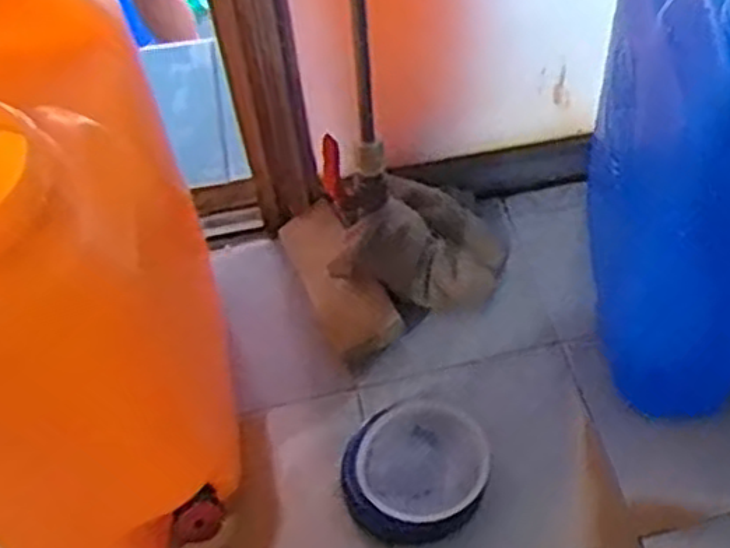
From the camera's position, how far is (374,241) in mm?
835

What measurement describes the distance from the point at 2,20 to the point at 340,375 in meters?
0.416

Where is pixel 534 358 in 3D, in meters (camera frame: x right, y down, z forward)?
(0.168, 0.082, 0.838)

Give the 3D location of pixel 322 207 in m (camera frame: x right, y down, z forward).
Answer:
(-0.041, -0.069, 0.895)

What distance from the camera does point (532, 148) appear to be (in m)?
0.924

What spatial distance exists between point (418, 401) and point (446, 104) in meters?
0.311

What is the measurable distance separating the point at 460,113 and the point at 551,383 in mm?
295

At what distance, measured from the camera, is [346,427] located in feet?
2.618

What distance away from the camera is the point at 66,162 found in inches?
18.36

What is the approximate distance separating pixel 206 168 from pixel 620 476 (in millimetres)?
547

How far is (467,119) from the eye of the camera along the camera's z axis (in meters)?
0.900

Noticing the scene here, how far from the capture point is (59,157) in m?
0.467

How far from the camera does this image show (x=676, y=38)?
56.7cm

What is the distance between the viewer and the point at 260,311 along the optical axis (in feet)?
3.035

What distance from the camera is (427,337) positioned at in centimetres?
84.7

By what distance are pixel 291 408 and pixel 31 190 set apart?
1.347ft

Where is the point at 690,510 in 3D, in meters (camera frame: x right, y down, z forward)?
(0.280, 0.203, 0.724)

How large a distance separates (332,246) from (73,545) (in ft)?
1.124
